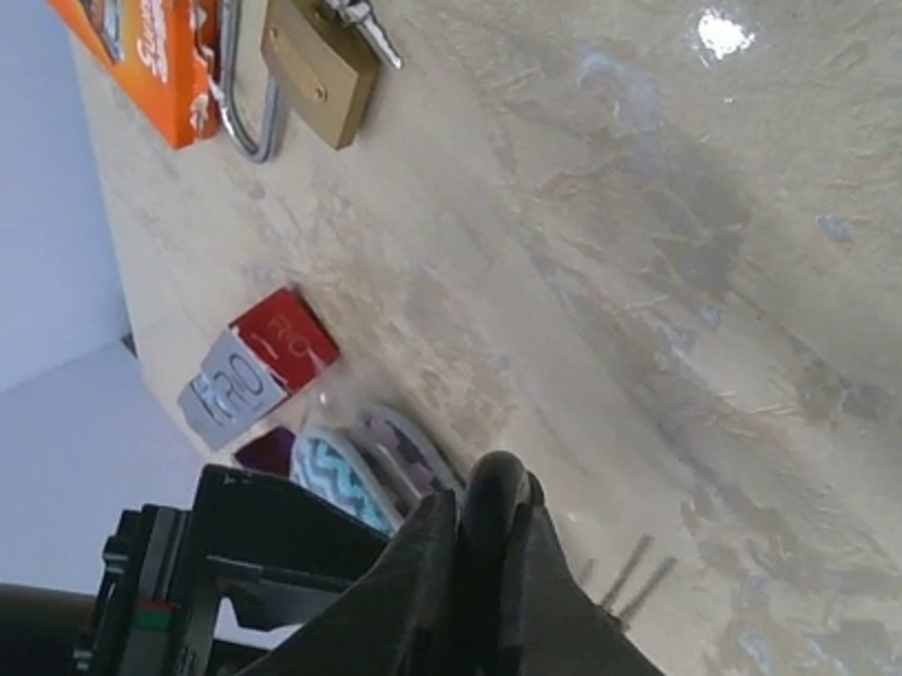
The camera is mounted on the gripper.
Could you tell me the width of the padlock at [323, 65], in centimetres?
5.6 centimetres

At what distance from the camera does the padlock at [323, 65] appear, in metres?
0.320 metres

